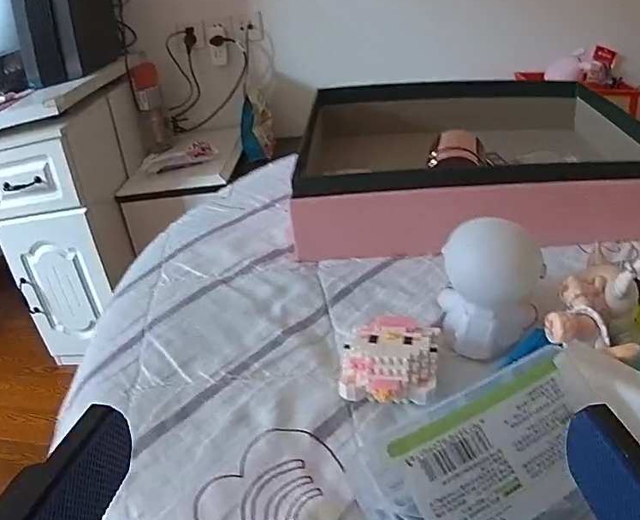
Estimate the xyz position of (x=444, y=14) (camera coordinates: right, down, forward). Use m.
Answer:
(0.344, -0.692, 1.338)

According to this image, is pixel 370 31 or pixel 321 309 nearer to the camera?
pixel 321 309

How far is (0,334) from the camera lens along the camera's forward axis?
4.956 feet

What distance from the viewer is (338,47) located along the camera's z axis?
55.18 inches

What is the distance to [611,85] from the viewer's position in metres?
1.282

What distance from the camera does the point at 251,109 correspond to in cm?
130.5

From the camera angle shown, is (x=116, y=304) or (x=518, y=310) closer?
(x=518, y=310)

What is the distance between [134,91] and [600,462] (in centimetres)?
146.9

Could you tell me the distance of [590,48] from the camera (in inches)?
53.17

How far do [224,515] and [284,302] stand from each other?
0.462 feet

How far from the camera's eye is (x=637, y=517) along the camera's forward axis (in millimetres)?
70

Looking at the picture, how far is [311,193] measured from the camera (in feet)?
1.059

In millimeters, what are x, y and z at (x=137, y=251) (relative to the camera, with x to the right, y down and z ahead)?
(-482, -23, 1335)

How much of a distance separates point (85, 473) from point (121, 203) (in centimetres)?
126.4

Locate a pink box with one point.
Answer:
(486, 208)

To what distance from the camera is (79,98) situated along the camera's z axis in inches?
41.61

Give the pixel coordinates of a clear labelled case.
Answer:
(477, 464)

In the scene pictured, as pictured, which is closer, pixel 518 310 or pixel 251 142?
pixel 518 310

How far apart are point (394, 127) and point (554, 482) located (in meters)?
0.428
